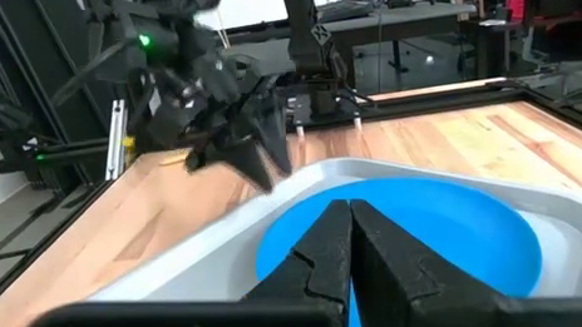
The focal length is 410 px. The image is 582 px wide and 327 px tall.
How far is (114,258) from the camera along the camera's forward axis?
0.46 metres

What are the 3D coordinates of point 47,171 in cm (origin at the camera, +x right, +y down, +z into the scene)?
(-47.4, 1.4, 82.1)

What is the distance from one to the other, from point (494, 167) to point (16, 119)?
2.680 feet

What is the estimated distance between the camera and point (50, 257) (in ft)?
1.60

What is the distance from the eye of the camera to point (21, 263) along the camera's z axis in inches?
18.86

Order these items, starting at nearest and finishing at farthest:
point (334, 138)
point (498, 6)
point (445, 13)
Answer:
point (334, 138) → point (445, 13) → point (498, 6)

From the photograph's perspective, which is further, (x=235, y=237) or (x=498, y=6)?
(x=498, y=6)

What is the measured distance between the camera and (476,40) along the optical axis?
2.36m

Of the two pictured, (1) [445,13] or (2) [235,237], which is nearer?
(2) [235,237]

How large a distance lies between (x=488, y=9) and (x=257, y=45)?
182.9 centimetres

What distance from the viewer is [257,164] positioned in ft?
1.47

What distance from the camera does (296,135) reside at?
2.413 feet

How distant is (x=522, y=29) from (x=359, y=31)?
1597 mm

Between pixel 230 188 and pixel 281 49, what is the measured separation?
848mm

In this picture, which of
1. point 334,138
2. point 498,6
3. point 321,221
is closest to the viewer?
point 321,221

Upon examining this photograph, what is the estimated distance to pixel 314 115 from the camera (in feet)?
2.50

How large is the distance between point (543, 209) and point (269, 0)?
9.734 ft

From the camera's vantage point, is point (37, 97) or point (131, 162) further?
point (37, 97)

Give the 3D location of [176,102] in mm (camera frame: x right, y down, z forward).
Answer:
(-105, -57, 382)

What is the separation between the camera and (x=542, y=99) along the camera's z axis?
0.67m

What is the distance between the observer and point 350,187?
1.581 feet

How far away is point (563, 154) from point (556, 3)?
6.451ft

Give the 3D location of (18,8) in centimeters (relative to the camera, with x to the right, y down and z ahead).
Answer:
(-162.2, -92.8, 247.0)
